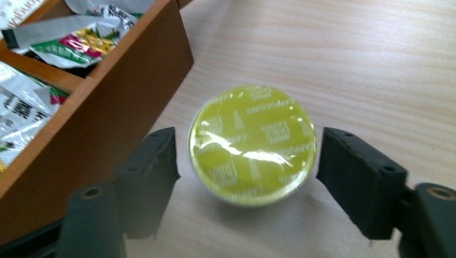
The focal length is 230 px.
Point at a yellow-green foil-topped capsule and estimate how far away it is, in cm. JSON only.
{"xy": [252, 145], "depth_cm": 8.6}
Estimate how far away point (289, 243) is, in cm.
11.1
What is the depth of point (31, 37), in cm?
12.3
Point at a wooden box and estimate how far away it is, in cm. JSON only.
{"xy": [74, 154], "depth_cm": 9.9}
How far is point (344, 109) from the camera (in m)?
0.140
